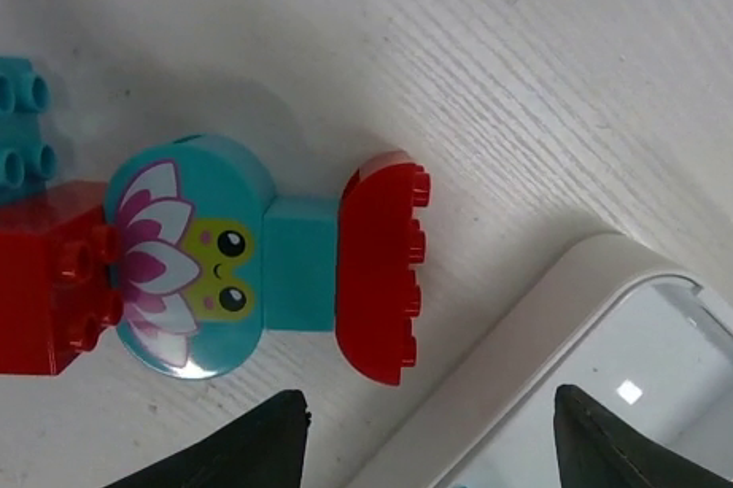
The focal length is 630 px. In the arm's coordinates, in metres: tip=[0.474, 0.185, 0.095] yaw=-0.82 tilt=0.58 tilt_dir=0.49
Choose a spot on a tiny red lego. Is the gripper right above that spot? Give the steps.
Tiny red lego: at (26, 261)
Spot straight below the gripper: (413, 349)
Gap right in the image ~ -0.082 m
Gap up in the image ~ 0.038 m
Image right, in the arm's axes = (cos(yaw), sin(yaw)) = (cos(-0.82), sin(-0.82)) = (0.682, -0.731)
Image up, in the arm's axes = (-sin(yaw), cos(yaw)) = (0.731, 0.682)
Move = gap right * image right + gap up * image up = -0.082 * (0.682, -0.731) + 0.038 * (0.731, 0.682) = (-0.028, 0.086) m
New position = tip + move = (0.474, 0.185) + (-0.028, 0.086) = (0.446, 0.271) m
Length of the move = sqrt((-0.028)**2 + 0.086**2) = 0.090 m
Lined up (within 0.02 m)? 0.090 >= 0.02, so no
